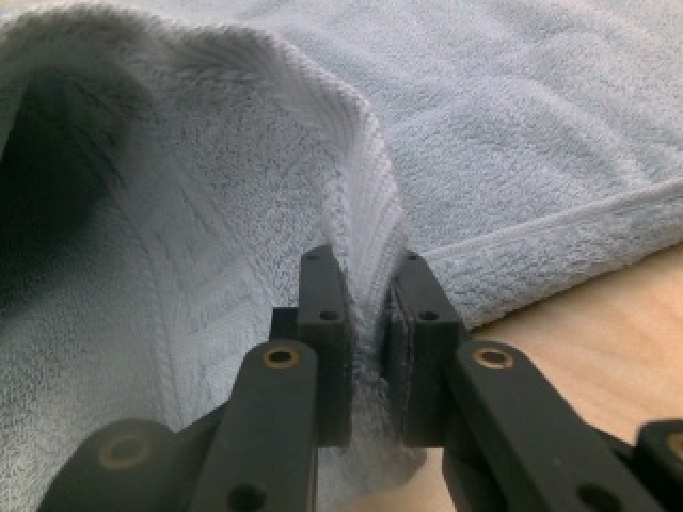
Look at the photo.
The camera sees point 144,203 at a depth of 17.6 centimeters.
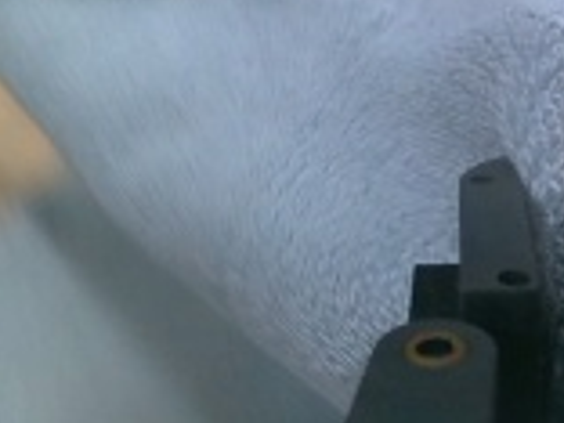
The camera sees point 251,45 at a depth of 19.8 centimeters.
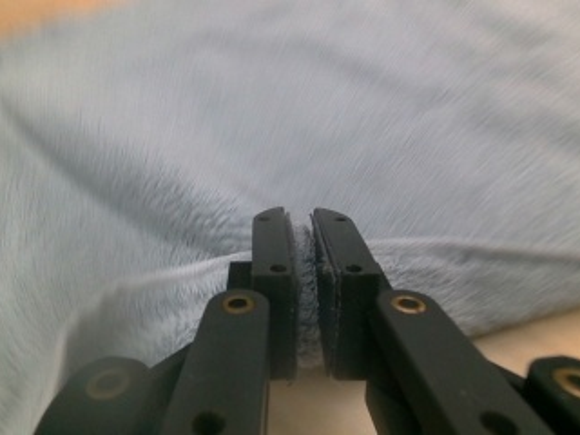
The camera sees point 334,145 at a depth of 19.3 centimeters.
